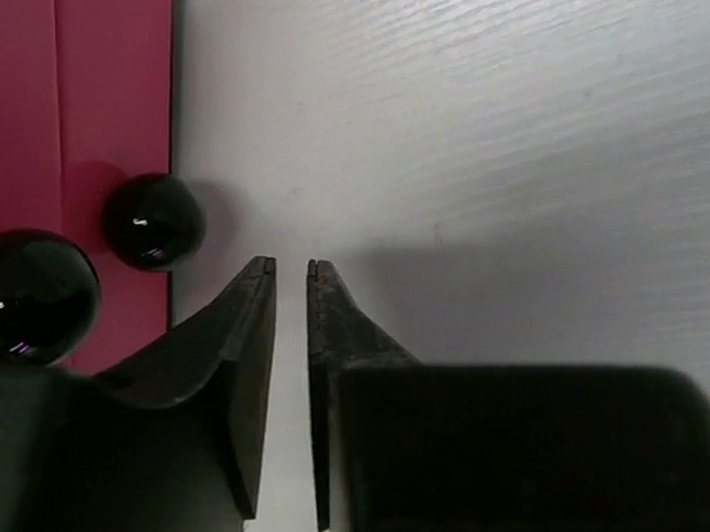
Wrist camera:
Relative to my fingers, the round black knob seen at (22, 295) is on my left.
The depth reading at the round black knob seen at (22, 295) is 0.12 m.
